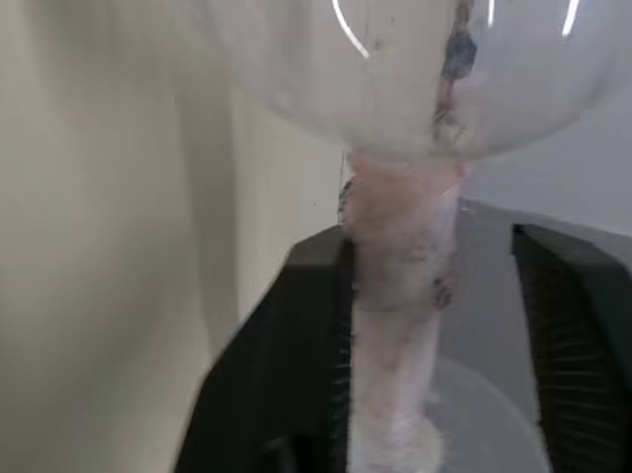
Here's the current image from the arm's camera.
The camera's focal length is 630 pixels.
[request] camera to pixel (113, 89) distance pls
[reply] 0.095 meters
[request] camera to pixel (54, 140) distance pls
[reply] 0.088 meters
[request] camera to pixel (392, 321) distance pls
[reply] 0.089 meters
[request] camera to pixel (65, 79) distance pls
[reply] 0.087 meters
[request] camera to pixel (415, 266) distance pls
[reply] 0.084 meters
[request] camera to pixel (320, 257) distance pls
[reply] 0.078 meters
